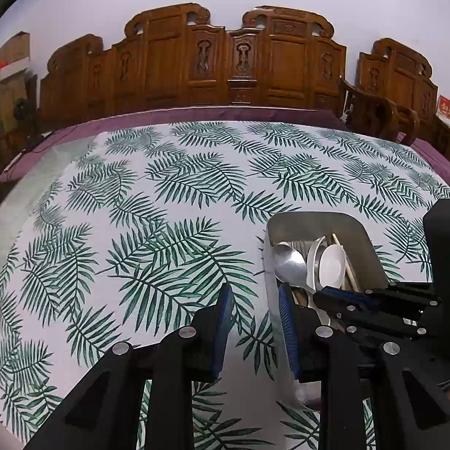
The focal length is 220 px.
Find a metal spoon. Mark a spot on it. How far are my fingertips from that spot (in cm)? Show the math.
Where the fingertips would meet: pixel (256, 292), depth ≈ 13.1 cm
Metal spoon: pixel (289, 264), depth ≈ 22.5 cm
Forward = object depth − fingertip depth = 22.5 − 13.1 = 9.4 cm
Right of the fingertips ≈ 3.4 cm
Down from the fingertips ≈ -0.3 cm
Distance = √(forward² + right² + down²) = √(9.4² + 3.4² + (-0.3)²) = 10.0 cm
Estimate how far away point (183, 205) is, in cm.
33.6
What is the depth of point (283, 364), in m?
0.19
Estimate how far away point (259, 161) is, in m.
0.44
